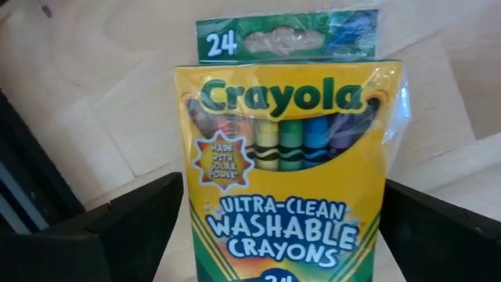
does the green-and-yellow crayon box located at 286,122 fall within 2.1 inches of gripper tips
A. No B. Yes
B
